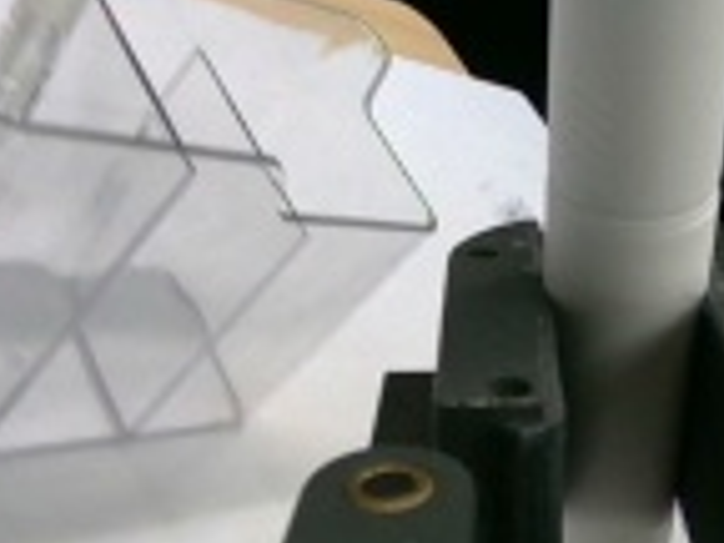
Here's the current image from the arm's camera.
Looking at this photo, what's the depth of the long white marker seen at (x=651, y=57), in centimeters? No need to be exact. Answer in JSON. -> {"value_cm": 8}
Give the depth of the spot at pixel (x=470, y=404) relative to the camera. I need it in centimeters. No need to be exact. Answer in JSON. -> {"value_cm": 8}
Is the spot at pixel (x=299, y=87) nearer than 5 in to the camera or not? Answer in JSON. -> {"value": false}
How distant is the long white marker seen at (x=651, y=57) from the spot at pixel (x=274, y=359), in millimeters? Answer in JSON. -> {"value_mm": 217}
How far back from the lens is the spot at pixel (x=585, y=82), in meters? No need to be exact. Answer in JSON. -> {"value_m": 0.08}
